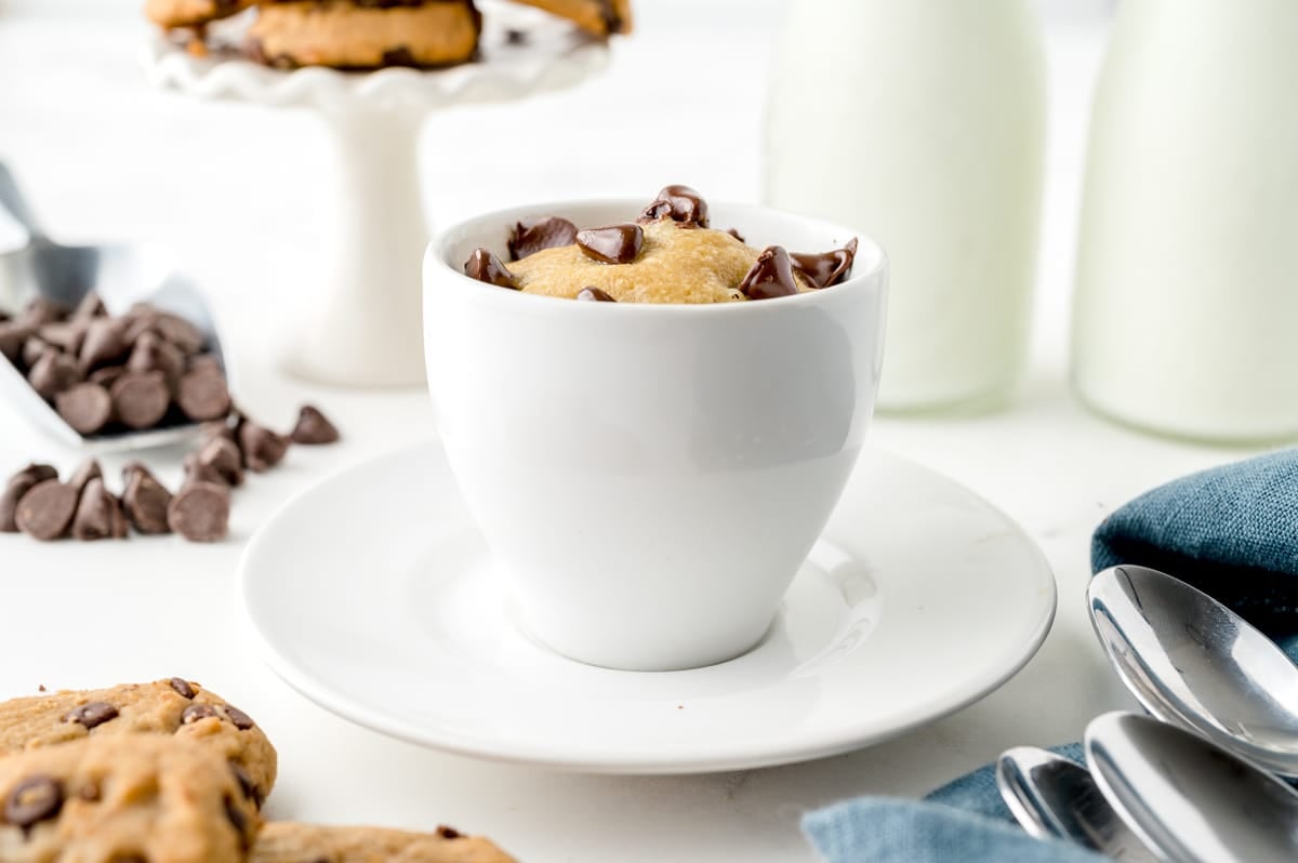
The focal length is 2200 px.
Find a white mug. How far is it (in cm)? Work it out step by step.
Pixel: (650, 437)
Opposite edges: (448, 453), (869, 422)
Span in the image = √((869 − 448)² + (453 − 422)²) = 422 px
Actual span ≈ 7.2 cm
Distance from the camera = focal length × actual span ÷ span in the image = 2200 × 7.2 ÷ 422 = 37.5 cm
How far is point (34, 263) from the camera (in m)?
0.600
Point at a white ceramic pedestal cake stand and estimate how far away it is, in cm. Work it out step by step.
Pixel: (383, 176)
Opposite edges: (297, 375), (492, 9)
Span in the image = √((492 − 297)² + (375 − 9)²) = 415 px
Actual span ≈ 11.1 cm
Distance from the camera = focal length × actual span ÷ span in the image = 2200 × 11.1 ÷ 415 = 58.8 cm
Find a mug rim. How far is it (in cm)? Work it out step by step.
Pixel: (637, 309)
Opposite edges: (427, 259), (887, 266)
Span in the image = √((887 − 427)² + (266 − 259)²) = 460 px
Actual span ≈ 8.2 cm
Distance from the camera = focal length × actual span ÷ span in the image = 2200 × 8.2 ÷ 460 = 39.2 cm
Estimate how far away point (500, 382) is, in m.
0.375
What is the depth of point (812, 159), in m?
0.531
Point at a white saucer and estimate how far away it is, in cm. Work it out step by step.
Pixel: (504, 693)
Opposite edges: (251, 622), (1049, 628)
Span in the image = √((1049 − 251)² + (628 − 622)²) = 798 px
Actual span ≈ 14.1 cm
Distance from the camera = focal length × actual span ÷ span in the image = 2200 × 14.1 ÷ 798 = 38.9 cm
